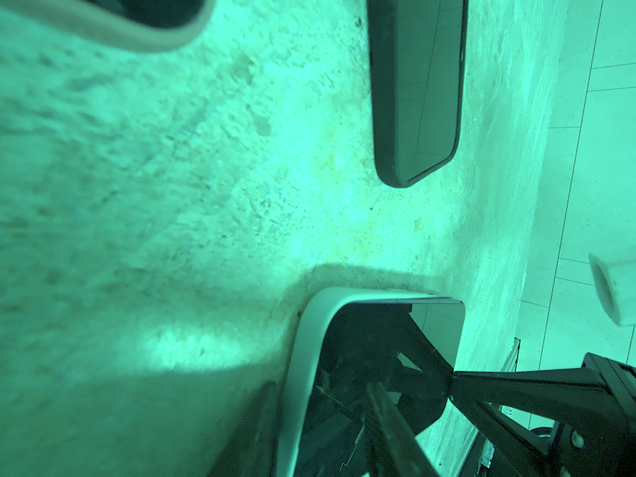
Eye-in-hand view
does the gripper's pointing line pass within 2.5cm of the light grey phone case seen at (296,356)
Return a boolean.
true
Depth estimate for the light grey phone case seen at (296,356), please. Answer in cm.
10cm
